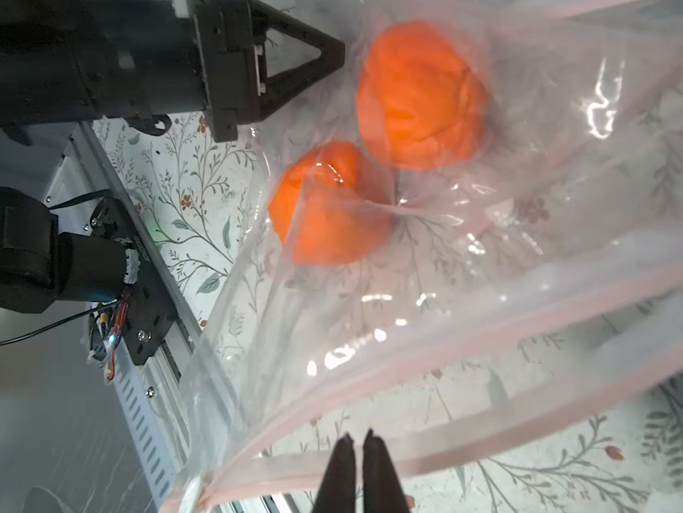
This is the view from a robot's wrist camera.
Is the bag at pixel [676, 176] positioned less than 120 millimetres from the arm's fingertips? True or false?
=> false
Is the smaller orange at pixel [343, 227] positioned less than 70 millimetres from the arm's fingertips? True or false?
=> false
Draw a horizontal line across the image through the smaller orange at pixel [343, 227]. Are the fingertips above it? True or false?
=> false
